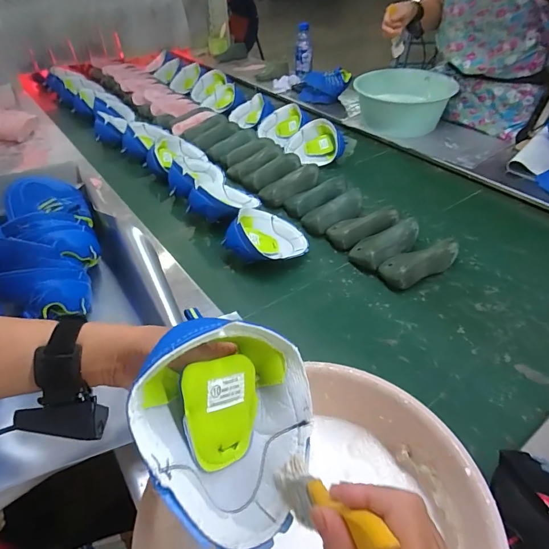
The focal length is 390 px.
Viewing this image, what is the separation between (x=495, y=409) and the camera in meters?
0.580

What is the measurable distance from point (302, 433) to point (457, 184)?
0.951 metres

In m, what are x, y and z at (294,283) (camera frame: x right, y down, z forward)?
(0.040, 0.019, 0.785)

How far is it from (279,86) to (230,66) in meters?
0.471

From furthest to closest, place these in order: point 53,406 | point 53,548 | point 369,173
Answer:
point 369,173 > point 53,548 > point 53,406

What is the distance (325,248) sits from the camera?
2.876 feet

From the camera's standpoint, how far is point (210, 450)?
29.6cm

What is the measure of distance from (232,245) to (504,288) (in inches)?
21.60

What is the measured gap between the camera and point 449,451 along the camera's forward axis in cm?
39.3

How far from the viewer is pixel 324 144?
118.4cm

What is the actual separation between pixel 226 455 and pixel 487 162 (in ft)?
3.727

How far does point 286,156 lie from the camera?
108.7 centimetres

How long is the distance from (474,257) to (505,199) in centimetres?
28.2

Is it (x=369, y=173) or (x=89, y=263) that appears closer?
(x=89, y=263)

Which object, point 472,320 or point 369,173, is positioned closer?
point 472,320

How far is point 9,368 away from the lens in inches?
12.70

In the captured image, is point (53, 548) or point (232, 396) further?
point (53, 548)

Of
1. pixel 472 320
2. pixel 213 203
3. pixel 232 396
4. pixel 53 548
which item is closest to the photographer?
pixel 232 396

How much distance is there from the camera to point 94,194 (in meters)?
0.850

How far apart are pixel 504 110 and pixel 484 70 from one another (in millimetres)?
133

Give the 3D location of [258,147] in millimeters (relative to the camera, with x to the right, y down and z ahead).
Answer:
(-45, -367, 1139)

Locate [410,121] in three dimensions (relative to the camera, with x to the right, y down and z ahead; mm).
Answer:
(443, -498, 1275)

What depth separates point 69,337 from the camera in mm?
340
